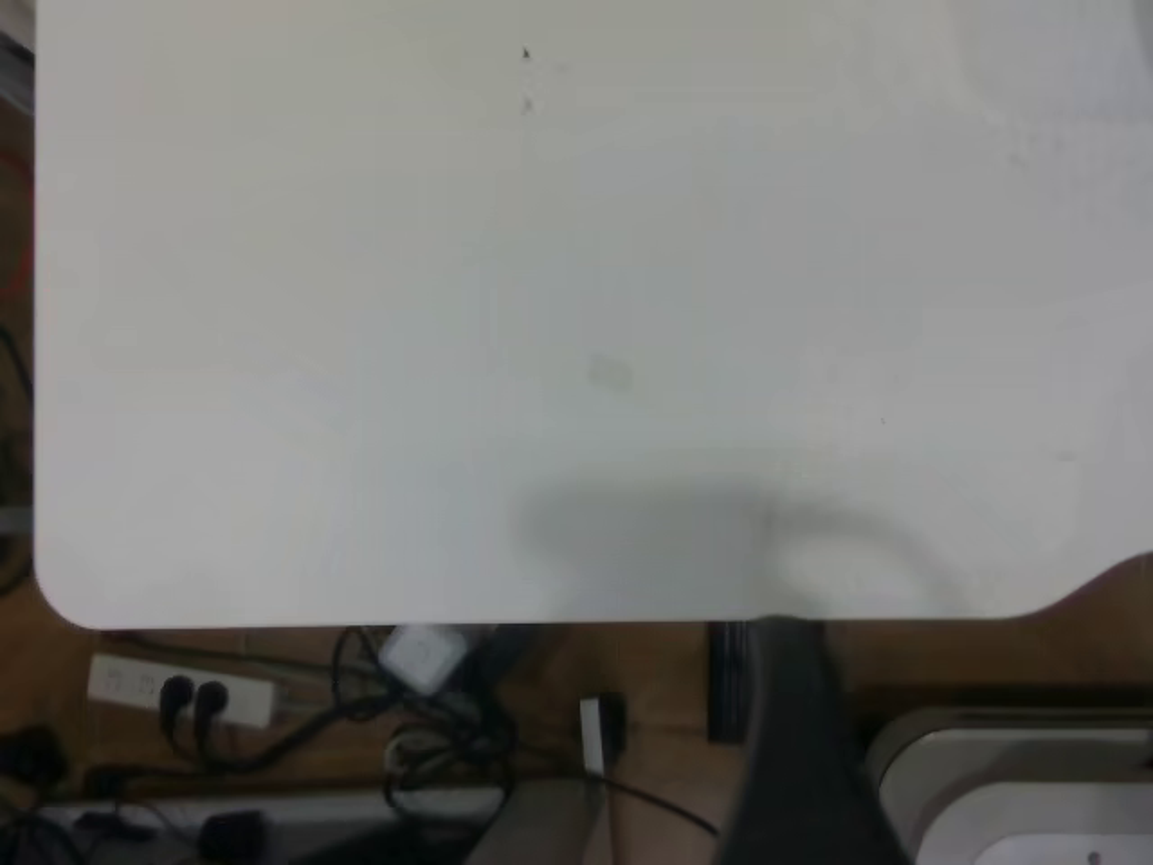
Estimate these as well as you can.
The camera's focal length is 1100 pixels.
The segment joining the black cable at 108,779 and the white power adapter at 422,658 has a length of 18.1 inches.
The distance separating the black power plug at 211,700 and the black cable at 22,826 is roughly 10.6 inches.
